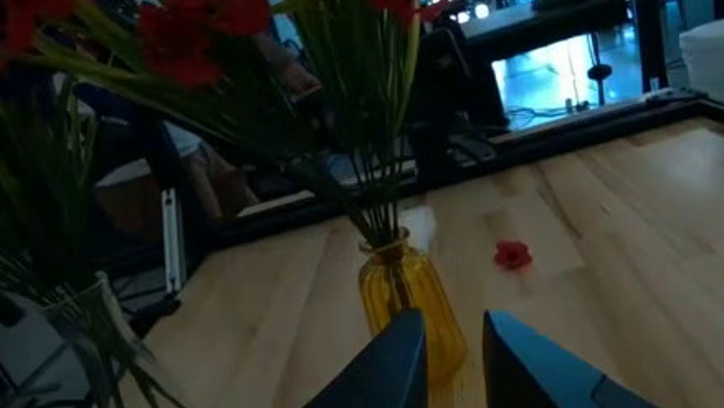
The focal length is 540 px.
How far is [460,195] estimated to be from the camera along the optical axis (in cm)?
69.6

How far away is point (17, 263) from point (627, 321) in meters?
0.396

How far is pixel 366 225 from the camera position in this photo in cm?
33.8

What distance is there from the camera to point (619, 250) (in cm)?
45.6

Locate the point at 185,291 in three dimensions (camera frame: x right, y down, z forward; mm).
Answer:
(-223, 113, 698)

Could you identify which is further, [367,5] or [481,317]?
[481,317]

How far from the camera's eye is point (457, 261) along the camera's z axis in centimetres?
53.5

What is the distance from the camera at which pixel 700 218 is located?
18.01 inches

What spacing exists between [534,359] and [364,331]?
405mm

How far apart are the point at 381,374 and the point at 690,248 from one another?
442mm

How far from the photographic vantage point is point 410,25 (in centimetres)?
25.9

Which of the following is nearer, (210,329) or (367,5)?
(367,5)

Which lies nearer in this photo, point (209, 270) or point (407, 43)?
point (407, 43)

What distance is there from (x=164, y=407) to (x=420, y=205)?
0.399 m

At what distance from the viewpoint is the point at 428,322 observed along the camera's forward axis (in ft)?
1.194

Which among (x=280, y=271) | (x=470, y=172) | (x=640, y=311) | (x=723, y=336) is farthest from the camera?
(x=470, y=172)

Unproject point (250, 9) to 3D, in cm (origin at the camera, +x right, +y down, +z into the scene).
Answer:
(-3.9, -6.9, 20.0)

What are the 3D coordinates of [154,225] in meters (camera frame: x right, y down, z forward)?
(-0.304, 0.033, 0.816)

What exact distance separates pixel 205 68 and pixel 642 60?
3.650 meters

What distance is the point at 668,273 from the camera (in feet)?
1.319

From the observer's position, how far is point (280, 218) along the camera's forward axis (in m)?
0.797

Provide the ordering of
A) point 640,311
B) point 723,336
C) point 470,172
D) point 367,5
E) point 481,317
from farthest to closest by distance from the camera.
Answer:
point 470,172 → point 481,317 → point 640,311 → point 723,336 → point 367,5

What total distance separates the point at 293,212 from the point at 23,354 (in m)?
2.565
